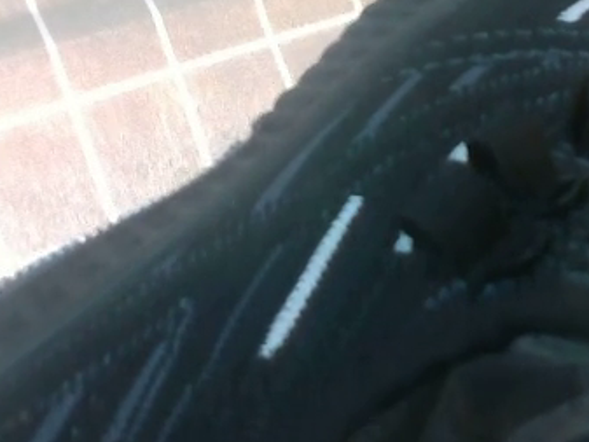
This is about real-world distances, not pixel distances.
Input: Measure how far the point at (58, 140) and the point at (184, 173) are from each other. Reply in plain English.
Output: Approximately 1.8 inches.
Input: How far from the point at (315, 56) is the point at (77, 161)? Reply in plain English.
Output: It's about 3.9 inches.
Input: Can you tell how far the point at (77, 161) is from the camera? Reply in plain English.
Output: Close to 15.0 inches.
